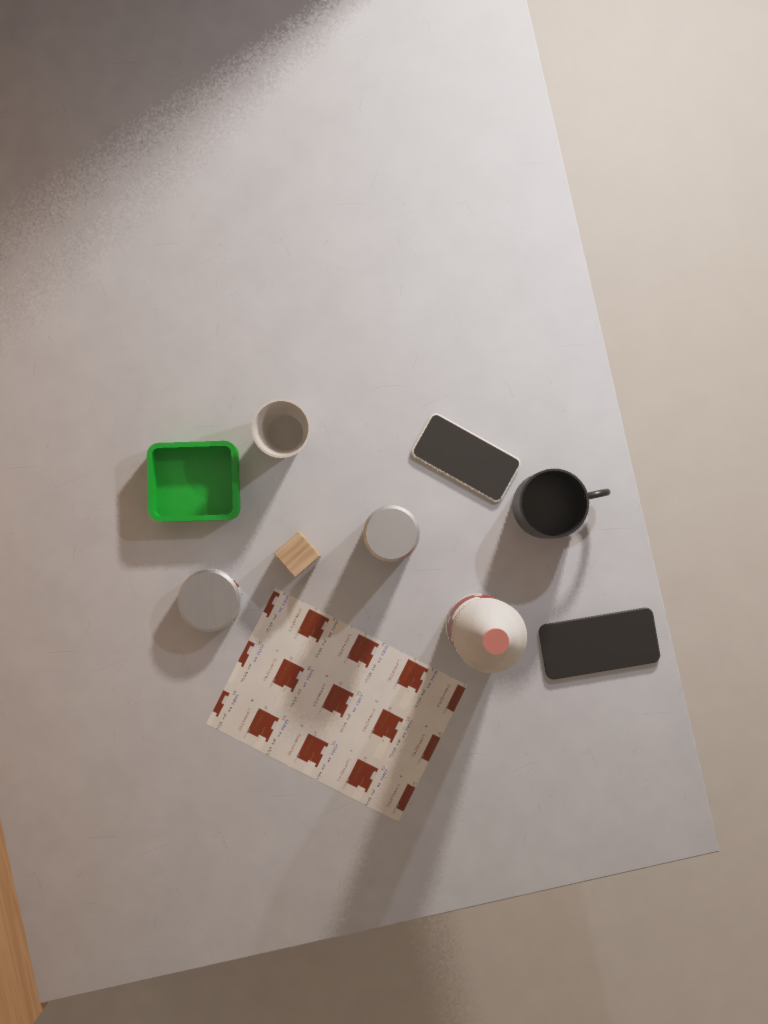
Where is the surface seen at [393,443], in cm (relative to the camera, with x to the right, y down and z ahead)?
(1.3, -9.5, 187.7)

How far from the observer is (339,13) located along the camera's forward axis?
189.1 centimetres

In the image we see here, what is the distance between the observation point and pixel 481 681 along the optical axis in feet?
6.133

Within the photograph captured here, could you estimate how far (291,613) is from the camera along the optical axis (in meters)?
1.871

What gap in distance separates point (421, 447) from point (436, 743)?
1.340 feet

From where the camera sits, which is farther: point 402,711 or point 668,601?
point 668,601

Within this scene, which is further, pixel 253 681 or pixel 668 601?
pixel 668 601

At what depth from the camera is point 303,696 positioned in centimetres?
186.9

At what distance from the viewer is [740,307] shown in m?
2.522

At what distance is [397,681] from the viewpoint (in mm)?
1869

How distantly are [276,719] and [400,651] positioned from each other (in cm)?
19.5

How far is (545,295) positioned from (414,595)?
45.4cm

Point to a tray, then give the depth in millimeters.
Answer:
[193, 481], 1873 millimeters

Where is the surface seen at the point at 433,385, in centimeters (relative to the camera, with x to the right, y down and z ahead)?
(6.9, -17.5, 187.9)

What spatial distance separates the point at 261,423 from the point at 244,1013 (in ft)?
4.056

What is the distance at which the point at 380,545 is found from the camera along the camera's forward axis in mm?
1764

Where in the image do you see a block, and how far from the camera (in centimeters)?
[297, 554], 182.5 centimeters

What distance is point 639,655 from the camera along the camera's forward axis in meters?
1.862
